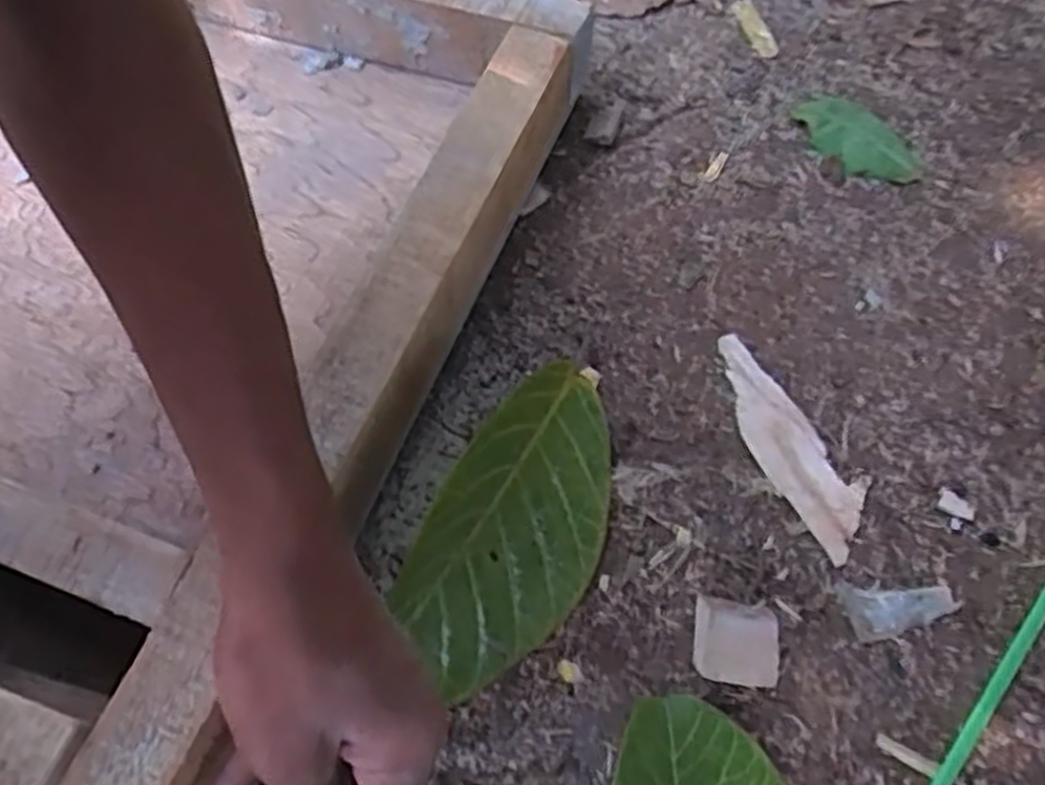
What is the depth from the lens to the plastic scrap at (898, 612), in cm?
40.7
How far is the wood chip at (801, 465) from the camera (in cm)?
44.5
